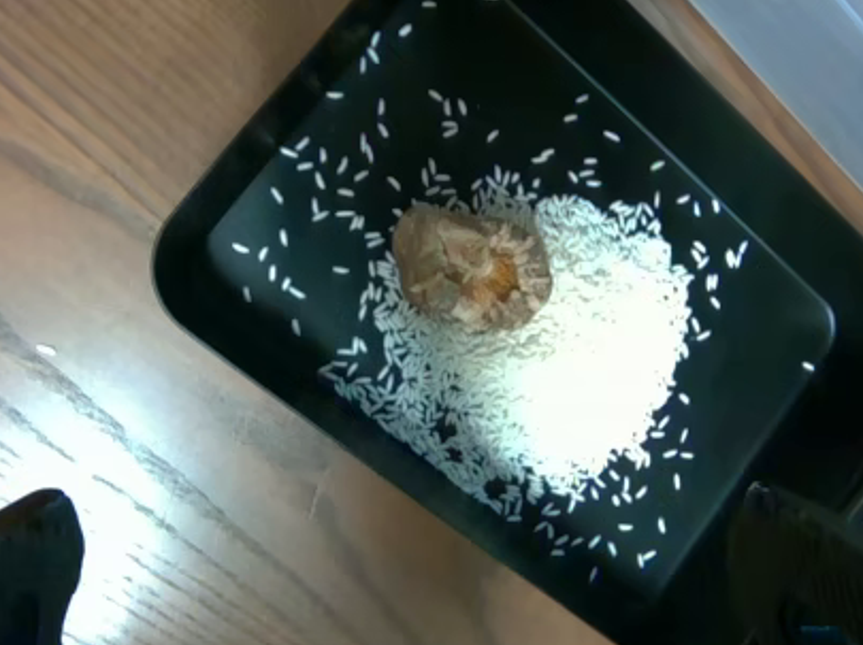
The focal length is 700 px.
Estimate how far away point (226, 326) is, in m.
0.25
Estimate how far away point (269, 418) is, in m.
0.27
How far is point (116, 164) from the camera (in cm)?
25.1
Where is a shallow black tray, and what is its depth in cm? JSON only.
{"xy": [533, 45], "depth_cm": 28.1}
